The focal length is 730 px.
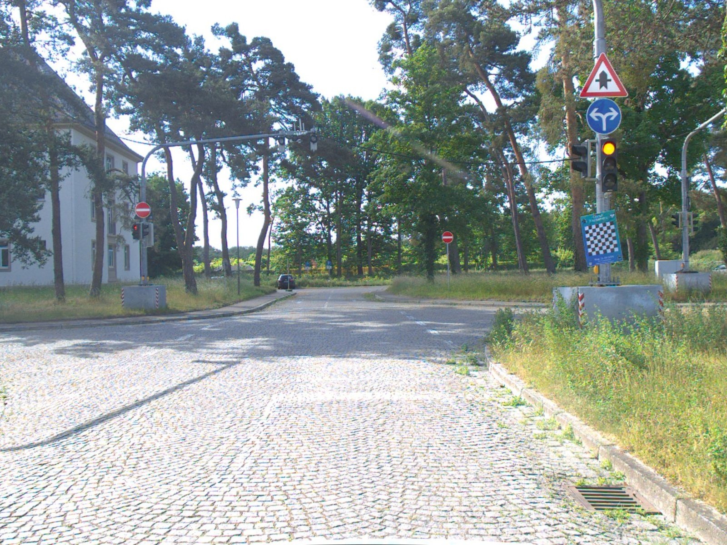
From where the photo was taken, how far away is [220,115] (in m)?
33.9

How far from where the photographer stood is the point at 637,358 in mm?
8577

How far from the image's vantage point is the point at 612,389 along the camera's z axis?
25.5 ft

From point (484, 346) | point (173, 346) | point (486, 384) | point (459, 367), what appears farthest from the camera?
point (173, 346)

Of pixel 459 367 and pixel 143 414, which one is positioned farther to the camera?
pixel 459 367

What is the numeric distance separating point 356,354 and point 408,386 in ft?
11.9

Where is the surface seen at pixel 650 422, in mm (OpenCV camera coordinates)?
(2426, 1203, 6198)

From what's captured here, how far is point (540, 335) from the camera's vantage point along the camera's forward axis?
35.2 ft

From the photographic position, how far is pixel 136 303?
28811mm

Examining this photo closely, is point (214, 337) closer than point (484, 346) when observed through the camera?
No

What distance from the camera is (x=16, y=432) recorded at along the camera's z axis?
8.05 m

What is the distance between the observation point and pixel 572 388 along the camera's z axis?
26.5 feet

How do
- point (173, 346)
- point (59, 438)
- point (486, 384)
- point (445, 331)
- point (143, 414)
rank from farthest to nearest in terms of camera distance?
point (445, 331), point (173, 346), point (486, 384), point (143, 414), point (59, 438)

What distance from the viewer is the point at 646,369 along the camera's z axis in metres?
8.23

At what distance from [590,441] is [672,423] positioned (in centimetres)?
76

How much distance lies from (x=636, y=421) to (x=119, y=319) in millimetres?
23205

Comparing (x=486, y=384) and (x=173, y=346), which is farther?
(x=173, y=346)

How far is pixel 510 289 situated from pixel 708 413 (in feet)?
93.6

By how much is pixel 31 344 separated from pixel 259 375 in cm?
919

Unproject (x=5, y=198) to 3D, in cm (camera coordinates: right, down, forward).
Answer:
(-1151, -226, 2357)

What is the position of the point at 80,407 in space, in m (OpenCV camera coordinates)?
(-3.53, 1.60, 9.14)

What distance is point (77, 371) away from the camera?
12964mm

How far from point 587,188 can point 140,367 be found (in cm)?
3212
